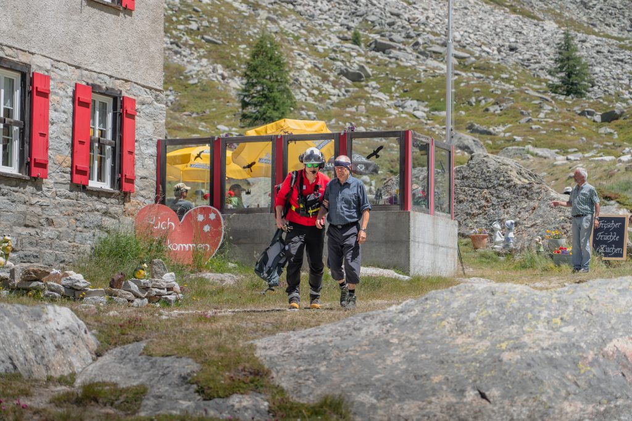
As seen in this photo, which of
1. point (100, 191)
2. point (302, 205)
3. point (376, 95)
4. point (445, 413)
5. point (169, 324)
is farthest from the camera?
point (376, 95)

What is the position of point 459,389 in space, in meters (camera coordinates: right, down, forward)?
(0.91, 1.14, 6.01)

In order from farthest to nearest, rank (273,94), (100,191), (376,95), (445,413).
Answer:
(376,95), (273,94), (100,191), (445,413)

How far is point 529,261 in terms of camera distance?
60.2ft

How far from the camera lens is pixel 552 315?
668 cm

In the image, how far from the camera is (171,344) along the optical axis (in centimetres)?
716

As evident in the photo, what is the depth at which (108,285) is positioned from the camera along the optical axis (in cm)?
1228

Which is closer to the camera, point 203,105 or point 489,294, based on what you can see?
point 489,294

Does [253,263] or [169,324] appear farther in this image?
[253,263]

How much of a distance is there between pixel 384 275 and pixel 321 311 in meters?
5.15

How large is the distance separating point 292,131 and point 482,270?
4.74 metres

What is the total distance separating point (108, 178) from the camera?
15.0 metres

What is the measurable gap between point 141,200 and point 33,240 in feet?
8.25

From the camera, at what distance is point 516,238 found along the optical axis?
2064 centimetres

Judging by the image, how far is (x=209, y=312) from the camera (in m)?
10.1

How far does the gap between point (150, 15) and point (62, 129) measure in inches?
113

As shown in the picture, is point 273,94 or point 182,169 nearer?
point 182,169

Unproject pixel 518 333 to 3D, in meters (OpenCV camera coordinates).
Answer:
(1.40, 0.85, 6.52)

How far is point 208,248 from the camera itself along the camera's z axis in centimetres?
1589

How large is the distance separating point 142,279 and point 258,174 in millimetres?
5562

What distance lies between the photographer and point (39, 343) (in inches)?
271

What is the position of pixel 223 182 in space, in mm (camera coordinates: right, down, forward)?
(-1660, -507, 16844)

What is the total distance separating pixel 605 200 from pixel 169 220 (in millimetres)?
11211
